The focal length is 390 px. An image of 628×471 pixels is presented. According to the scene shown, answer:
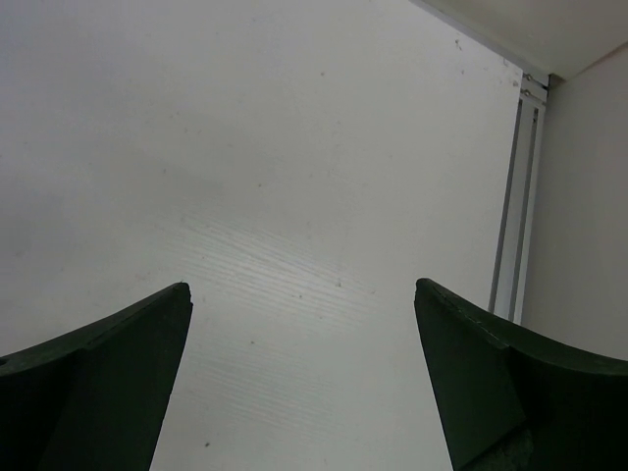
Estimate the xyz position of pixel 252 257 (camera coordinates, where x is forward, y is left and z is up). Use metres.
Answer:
(0.357, 0.058, -0.018)

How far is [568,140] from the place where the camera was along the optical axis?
1.724 feet

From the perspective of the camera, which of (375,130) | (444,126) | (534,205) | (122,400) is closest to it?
(122,400)

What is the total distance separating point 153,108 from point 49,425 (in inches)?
13.48

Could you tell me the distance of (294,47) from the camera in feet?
1.396

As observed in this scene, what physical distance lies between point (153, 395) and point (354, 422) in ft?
0.926

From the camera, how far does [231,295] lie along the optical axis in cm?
34.3

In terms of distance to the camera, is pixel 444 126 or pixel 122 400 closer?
pixel 122 400

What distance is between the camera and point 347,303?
37.8 centimetres

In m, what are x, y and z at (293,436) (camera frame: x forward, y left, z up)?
(0.334, 0.019, -0.171)

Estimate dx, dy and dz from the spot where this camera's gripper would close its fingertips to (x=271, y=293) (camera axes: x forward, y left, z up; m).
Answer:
(0.206, 0.036, -0.032)

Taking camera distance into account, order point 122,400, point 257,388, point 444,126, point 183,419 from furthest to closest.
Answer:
point 444,126, point 257,388, point 183,419, point 122,400

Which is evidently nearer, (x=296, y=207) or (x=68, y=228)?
(x=68, y=228)

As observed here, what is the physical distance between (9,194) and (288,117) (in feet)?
0.833

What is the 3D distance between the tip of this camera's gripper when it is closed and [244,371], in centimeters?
21.4

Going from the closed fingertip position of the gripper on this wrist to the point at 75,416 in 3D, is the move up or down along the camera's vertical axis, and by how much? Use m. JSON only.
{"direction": "down", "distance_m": 0.017}

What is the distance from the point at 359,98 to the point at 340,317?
24.5cm

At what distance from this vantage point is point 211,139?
370 mm

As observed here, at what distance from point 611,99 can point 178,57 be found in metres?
0.524

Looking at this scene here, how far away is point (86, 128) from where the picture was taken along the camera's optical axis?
33.5 centimetres

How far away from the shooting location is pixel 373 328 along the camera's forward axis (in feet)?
1.250

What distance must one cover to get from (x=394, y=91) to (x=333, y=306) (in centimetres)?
26.6

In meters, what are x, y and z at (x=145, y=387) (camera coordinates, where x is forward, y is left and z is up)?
(0.109, 0.048, -0.042)

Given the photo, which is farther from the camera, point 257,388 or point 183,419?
point 257,388

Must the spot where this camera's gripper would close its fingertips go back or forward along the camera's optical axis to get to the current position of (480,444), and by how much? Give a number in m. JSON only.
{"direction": "back", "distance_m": 0.059}

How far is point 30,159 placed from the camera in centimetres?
31.5

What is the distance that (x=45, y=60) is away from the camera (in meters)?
0.336
